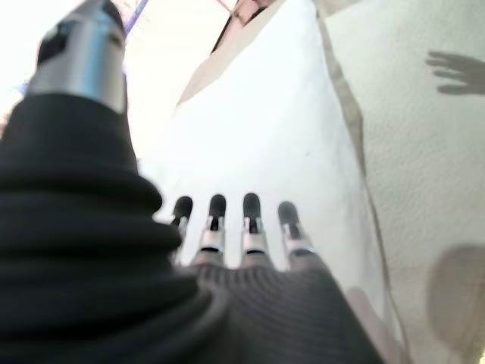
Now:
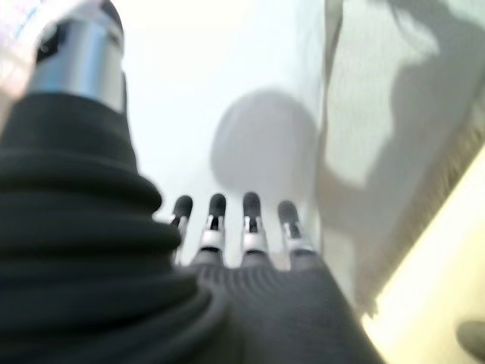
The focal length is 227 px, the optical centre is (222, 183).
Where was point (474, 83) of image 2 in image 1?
out of view
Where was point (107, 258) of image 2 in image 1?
on the gripper
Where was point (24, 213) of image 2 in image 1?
on the gripper
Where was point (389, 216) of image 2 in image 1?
[447, 309]
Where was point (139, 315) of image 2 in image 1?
on the gripper
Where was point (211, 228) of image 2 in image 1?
on the gripper
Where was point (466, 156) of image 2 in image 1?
out of view
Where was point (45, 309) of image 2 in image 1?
on the gripper
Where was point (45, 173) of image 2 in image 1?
on the gripper
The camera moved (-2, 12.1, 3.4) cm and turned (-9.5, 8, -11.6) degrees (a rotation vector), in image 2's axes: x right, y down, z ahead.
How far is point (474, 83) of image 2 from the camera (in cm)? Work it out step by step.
Same point in image 1: out of view, so can't triangulate
Depth by eye: about 32.1 cm
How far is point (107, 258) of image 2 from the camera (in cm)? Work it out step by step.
Same point in image 1: it moves with the camera, so can't triangulate
Depth by eye: about 5.0 cm
